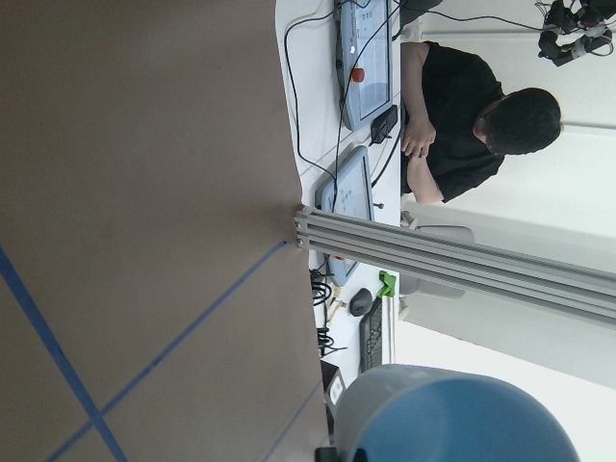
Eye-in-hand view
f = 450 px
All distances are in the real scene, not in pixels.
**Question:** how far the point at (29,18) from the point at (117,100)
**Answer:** roughly 90 mm

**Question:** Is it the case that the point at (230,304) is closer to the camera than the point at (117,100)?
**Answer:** no

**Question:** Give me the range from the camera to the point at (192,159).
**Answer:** roughly 490 mm

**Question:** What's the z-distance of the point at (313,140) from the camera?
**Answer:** roughly 902 mm

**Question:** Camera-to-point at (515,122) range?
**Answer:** roughly 1306 mm

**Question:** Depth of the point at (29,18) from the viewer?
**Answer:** roughly 323 mm

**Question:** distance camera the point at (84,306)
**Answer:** roughly 413 mm

